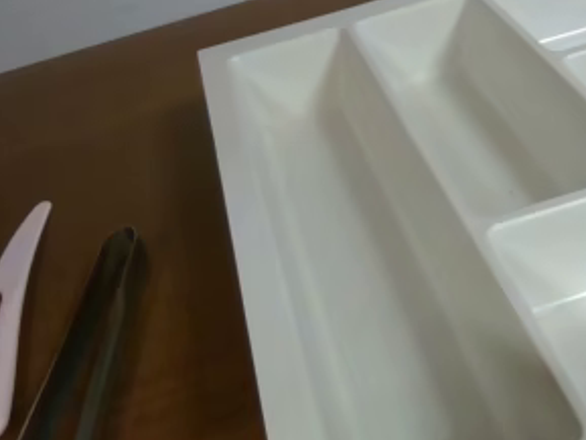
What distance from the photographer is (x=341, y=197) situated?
35.5cm

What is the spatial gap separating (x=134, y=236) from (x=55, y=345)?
2.85 inches

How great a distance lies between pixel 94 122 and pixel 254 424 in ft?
0.965

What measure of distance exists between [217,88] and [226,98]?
1.3cm

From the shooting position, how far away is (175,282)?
33.8cm

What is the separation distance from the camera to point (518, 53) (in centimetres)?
35.0

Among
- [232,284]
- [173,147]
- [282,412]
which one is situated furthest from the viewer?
[173,147]

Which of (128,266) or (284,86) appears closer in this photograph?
(128,266)

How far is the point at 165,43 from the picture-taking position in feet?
1.833

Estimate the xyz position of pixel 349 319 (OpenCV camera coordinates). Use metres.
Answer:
(0.026, 0.044, 0.291)

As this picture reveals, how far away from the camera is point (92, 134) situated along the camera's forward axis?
18.56 inches

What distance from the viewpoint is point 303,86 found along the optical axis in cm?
41.0

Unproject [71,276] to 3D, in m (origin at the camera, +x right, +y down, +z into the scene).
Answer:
(-0.118, 0.031, 0.361)

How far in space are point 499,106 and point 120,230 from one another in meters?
0.227

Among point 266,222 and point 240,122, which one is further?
point 240,122

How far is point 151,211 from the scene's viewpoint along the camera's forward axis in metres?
0.388

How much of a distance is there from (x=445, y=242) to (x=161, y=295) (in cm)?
14.6

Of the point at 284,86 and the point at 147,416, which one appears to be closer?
the point at 147,416

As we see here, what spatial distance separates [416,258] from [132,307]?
0.142m

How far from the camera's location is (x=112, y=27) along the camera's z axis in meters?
0.580

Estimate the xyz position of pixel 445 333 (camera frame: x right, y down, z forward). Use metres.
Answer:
(0.065, 0.048, 0.272)

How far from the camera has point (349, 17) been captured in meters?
0.405

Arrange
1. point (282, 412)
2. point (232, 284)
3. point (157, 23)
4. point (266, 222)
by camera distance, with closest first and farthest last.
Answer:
point (282, 412)
point (266, 222)
point (232, 284)
point (157, 23)
